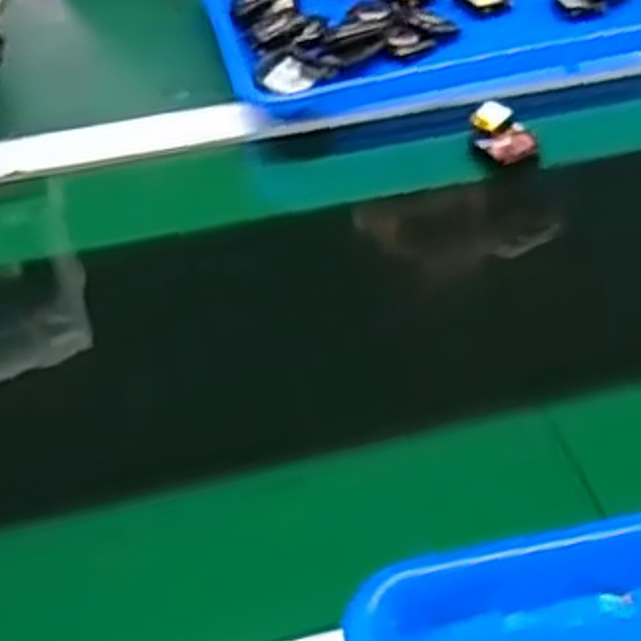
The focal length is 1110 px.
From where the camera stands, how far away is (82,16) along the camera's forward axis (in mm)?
1011

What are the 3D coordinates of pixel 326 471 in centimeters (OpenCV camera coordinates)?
(0.6, 14.5, 106.5)

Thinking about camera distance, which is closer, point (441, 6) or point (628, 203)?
point (441, 6)

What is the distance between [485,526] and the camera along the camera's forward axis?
104.7cm

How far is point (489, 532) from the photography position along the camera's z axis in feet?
3.430

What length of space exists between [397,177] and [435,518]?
0.421 meters

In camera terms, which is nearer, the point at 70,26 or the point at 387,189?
the point at 387,189

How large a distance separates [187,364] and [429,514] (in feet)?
0.910

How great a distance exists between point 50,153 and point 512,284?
1.551 feet

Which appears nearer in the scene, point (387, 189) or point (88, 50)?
point (387, 189)

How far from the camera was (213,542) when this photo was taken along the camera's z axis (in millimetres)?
1039

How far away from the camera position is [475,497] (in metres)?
1.051

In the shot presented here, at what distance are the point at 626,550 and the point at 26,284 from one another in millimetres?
499

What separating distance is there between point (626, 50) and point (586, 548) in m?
0.422

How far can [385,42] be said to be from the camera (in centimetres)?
78.5

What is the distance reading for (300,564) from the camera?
1.044 metres

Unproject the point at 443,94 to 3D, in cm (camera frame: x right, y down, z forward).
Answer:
(8.3, -15.2, 74.8)

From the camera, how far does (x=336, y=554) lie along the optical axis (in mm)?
1049

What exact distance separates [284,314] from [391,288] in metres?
0.112

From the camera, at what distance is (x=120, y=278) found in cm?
106.7

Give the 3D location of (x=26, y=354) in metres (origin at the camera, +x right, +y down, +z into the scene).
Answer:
(-0.212, 0.025, 0.826)
